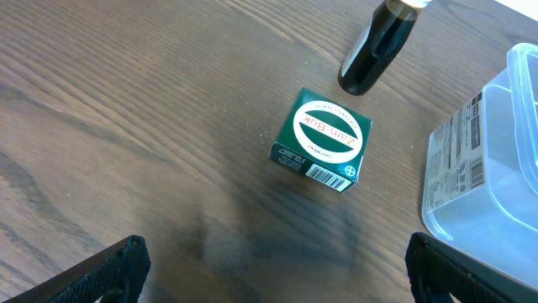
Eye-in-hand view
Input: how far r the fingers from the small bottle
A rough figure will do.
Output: 19cm.
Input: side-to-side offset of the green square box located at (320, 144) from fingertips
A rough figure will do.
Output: Best guess: 4cm right.
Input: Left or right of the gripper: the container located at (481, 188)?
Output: Easy: right.
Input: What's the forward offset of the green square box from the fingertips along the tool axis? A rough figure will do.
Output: Looks like 11cm.
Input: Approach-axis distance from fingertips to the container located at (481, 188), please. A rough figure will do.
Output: Approx. 6cm.
